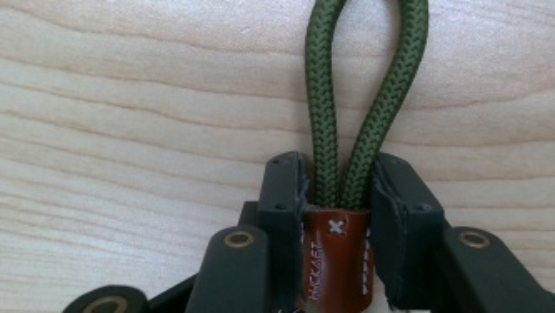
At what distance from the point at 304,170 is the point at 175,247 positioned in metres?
0.06

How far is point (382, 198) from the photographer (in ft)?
0.25

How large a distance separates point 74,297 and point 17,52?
0.08 meters

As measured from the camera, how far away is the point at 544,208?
104mm

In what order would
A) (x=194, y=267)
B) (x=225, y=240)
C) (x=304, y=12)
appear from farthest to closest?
(x=194, y=267), (x=304, y=12), (x=225, y=240)

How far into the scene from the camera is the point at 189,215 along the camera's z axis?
11.5cm

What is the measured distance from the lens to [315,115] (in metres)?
0.09

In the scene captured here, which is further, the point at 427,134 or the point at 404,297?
the point at 427,134

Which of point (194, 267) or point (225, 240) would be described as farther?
point (194, 267)

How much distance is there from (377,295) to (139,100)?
92mm

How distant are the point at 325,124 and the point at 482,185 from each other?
2.26 inches

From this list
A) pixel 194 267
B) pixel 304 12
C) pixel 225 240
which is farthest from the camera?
pixel 194 267

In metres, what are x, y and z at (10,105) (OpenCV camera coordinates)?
(-0.077, -0.015, 0.112)

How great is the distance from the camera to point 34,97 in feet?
0.36

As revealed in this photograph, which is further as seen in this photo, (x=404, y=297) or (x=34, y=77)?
(x=34, y=77)

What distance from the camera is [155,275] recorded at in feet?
0.40

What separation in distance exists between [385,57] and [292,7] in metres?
0.03

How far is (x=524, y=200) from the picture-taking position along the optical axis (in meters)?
0.10

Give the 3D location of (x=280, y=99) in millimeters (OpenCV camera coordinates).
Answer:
(1, -16, 104)

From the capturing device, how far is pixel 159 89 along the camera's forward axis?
0.350 ft

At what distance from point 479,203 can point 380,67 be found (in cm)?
5.2

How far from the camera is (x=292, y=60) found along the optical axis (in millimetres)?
101

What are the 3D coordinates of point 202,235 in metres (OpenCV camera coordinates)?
(-0.023, 0.025, 0.116)
